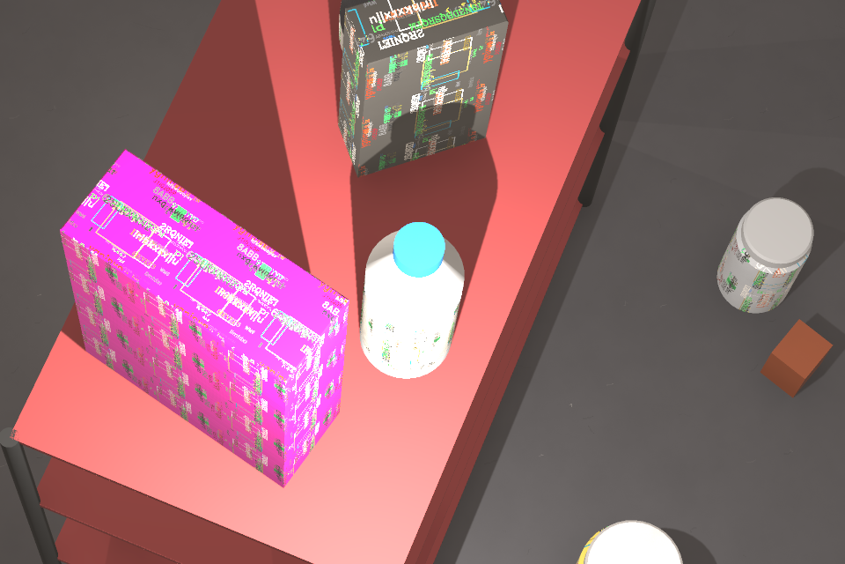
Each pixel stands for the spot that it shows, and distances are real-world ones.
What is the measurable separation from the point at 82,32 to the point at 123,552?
527 millimetres

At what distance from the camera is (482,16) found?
1.537m

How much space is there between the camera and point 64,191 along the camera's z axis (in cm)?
218.0

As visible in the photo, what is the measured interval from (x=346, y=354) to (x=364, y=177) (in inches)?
4.83

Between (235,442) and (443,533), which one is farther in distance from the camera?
(443,533)

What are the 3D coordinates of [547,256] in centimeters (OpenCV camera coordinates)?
(9.7, -2.0, 201.2)

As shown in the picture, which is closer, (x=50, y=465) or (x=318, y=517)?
(x=318, y=517)

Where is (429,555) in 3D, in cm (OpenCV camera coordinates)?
(0.6, 22.1, 208.6)

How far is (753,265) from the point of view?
208.0 cm

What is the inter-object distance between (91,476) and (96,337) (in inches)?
8.17

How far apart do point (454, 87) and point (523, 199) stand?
12.0 centimetres

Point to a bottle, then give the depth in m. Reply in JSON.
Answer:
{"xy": [410, 300], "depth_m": 1.529}

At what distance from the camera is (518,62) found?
172.5 centimetres

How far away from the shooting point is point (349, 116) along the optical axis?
1.643 metres

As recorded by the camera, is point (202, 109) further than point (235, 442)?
Yes

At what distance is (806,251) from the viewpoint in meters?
2.068

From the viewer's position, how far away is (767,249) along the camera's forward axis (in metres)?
2.065

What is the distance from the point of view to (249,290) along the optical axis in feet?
4.687
